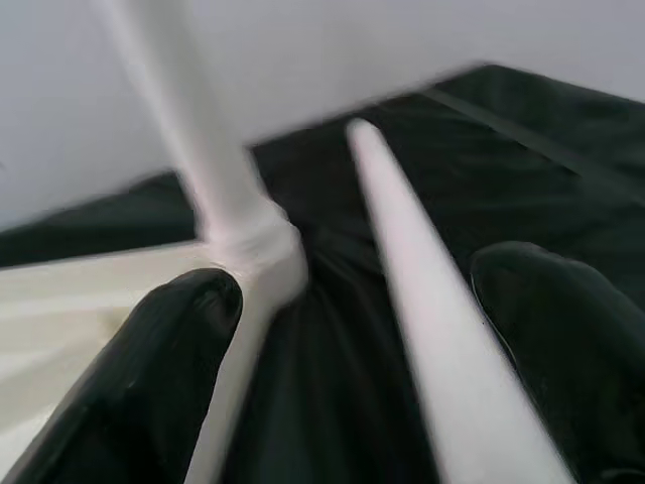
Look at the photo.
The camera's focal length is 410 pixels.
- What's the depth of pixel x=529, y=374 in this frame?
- Roughly 7.8 cm.
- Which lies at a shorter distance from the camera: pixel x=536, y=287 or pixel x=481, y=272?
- Pixel x=536, y=287, I think.
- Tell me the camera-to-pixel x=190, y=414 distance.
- About 7.0 cm.
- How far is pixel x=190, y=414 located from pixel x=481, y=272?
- Best guess: 7.0 cm.
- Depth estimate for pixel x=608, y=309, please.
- I'd estimate 6.4 cm.
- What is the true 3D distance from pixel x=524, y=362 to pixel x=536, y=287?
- They're about 1.6 cm apart.
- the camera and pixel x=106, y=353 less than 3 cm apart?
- No.
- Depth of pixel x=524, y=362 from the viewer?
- About 8.0 cm from the camera.
